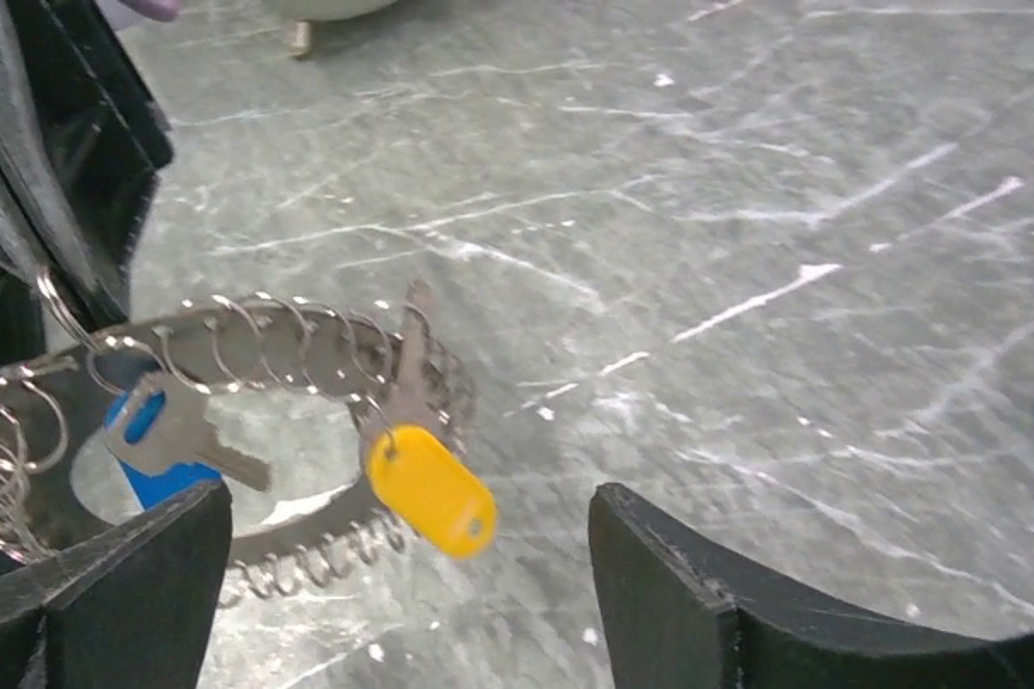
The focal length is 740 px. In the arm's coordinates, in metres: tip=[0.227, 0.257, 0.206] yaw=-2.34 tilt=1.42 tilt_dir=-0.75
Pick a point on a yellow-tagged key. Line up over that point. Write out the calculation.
Yellow-tagged key: pixel (427, 486)
Going straight down, the gripper lands at: (439, 554)
Offset right in the image ~ 0.000 m
Offset up in the image ~ 0.013 m
Image right, in the arm's axes = (cos(yaw), sin(yaw)) = (cos(-2.34), sin(-2.34)) = (-0.696, -0.718)
Image up, in the arm's axes = (-sin(yaw), cos(yaw)) = (0.718, -0.696)
Move = offset right * image right + offset up * image up = 0.000 * (-0.696, -0.718) + 0.013 * (0.718, -0.696) = (0.009, -0.009) m
New position = tip + move = (0.227, 0.257) + (0.009, -0.009) = (0.236, 0.248) m
Distance to move = sqrt(0.009**2 + (-0.009)**2) = 0.013 m
Lined up already (within 0.02 m)? 0.013 < 0.02, so yes
